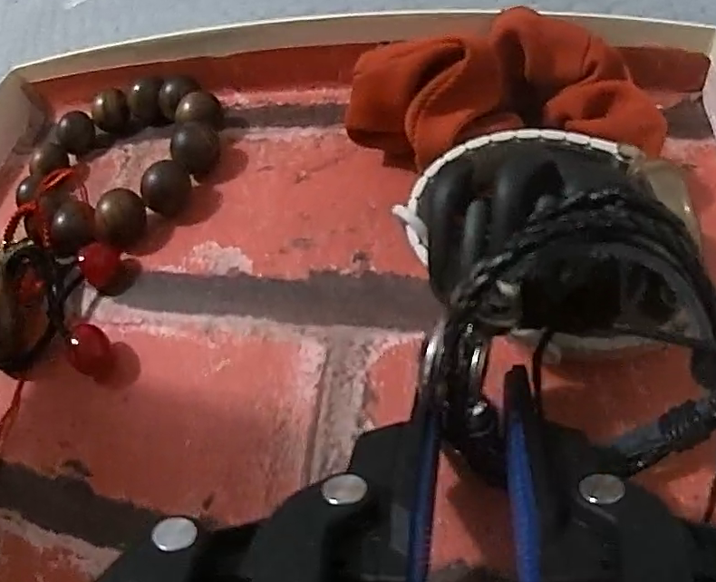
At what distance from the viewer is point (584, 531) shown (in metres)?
0.069

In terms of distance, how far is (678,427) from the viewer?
0.104 meters

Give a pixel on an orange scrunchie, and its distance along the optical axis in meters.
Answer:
[513,77], 0.148 meters

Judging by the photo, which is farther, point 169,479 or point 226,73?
point 226,73

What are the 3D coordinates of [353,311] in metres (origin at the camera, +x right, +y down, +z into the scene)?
(-0.001, 0.006, 0.157)

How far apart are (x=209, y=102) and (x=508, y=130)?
0.120m

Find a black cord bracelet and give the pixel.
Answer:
(694, 413)

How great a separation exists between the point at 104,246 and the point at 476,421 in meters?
0.135

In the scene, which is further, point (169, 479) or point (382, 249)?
point (382, 249)

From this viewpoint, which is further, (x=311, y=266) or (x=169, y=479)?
(x=311, y=266)

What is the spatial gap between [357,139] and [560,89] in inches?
2.59

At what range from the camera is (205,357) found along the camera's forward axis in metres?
0.159

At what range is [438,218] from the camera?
12.4 cm

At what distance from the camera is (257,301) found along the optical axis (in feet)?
0.543

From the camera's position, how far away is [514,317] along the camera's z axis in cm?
10.8

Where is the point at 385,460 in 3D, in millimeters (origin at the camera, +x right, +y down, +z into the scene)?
(4, 28, 89)

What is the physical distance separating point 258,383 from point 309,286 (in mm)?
32

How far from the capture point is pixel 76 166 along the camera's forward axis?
0.224 m

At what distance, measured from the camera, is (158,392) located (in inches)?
6.12
